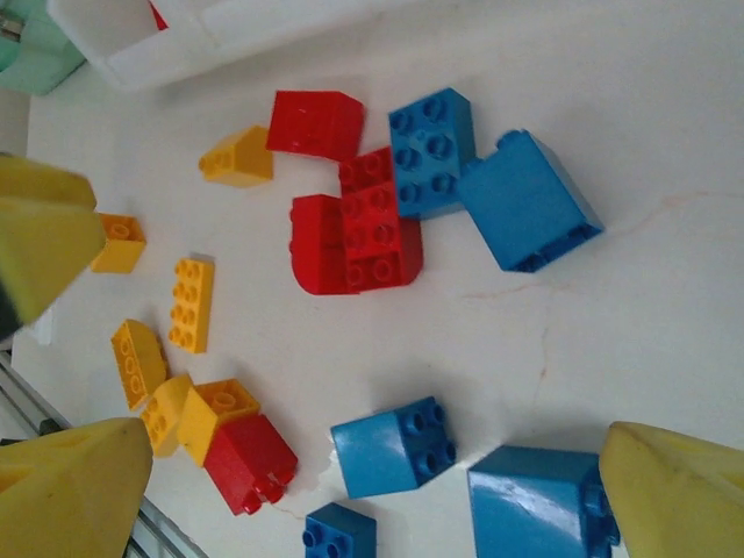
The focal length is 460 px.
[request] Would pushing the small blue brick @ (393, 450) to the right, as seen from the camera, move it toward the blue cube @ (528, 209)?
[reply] yes
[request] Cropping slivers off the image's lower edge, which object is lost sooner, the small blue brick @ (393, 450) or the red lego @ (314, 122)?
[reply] the small blue brick
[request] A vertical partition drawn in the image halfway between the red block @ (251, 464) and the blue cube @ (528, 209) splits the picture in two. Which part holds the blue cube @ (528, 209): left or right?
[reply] right
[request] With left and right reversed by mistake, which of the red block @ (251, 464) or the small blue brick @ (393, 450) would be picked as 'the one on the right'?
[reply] the red block
